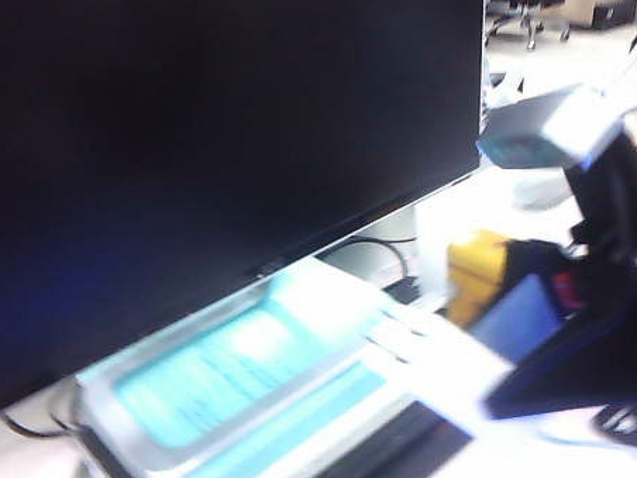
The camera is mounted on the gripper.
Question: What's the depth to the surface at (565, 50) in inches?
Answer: 176.0

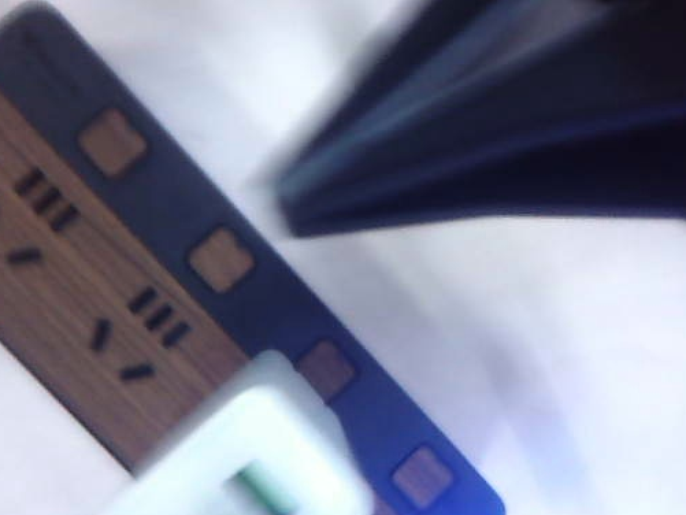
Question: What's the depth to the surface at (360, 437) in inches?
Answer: 7.1

